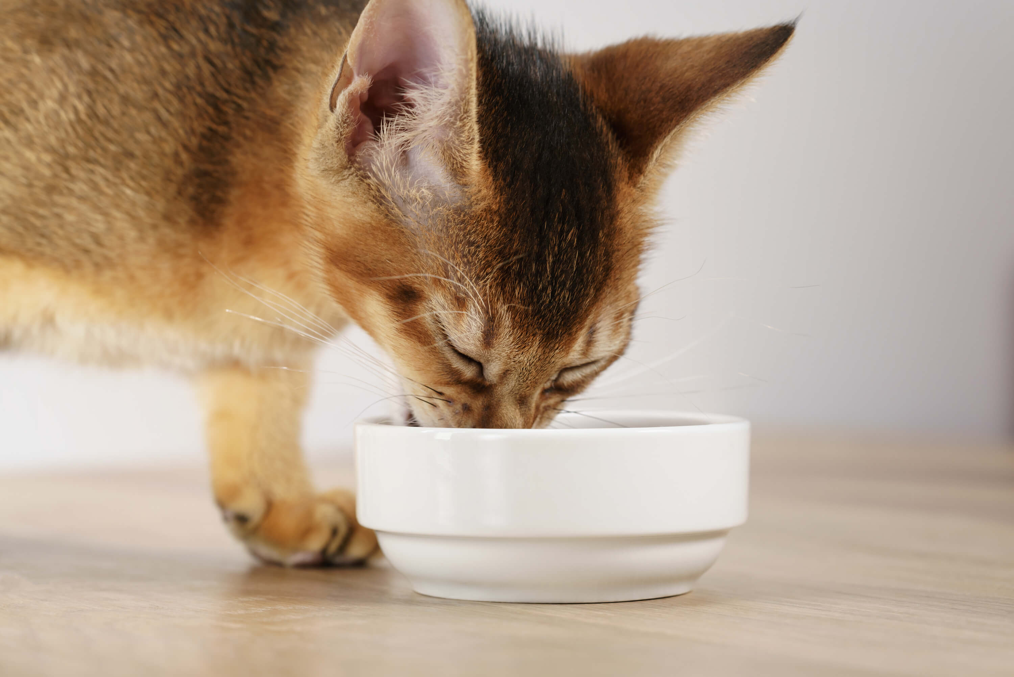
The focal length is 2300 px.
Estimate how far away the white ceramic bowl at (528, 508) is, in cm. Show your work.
Opposite edges: (357, 506), (748, 506)
True size ≈ 10.4 cm
Size in the image = 748 − 357 = 391 px
Depth = focal length × true size ÷ size in the image = 2300 × 10.4 ÷ 391 = 61.2 cm
